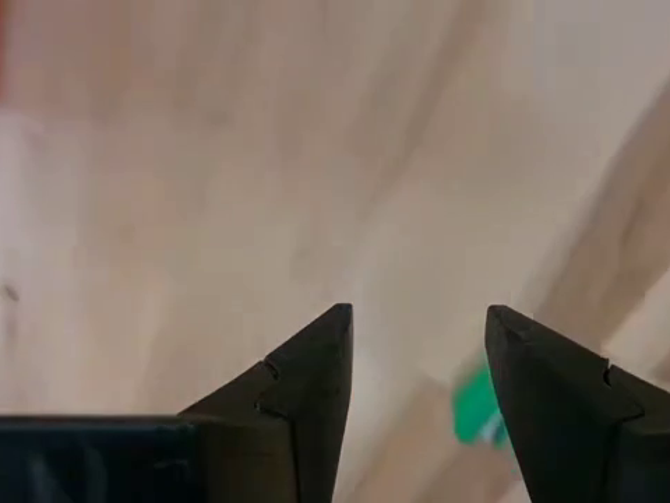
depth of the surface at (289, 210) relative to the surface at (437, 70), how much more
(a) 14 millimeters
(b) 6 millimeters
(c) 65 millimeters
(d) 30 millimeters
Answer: d
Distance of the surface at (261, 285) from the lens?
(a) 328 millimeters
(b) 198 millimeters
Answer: b
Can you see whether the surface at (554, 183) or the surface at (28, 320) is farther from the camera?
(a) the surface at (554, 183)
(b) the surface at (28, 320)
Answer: b
